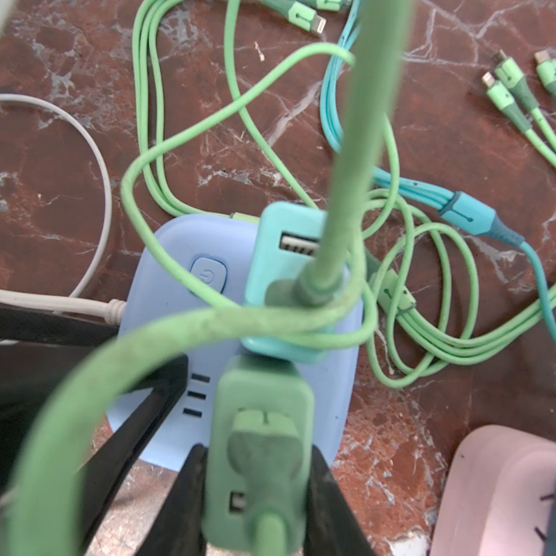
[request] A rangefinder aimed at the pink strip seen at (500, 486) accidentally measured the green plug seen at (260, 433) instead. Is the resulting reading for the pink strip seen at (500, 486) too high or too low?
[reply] too low
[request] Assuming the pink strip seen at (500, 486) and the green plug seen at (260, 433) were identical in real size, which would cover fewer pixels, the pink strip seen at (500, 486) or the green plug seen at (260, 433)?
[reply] the pink strip
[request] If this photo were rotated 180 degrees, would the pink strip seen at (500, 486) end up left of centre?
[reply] yes
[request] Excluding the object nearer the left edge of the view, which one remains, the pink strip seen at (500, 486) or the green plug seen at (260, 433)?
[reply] the pink strip
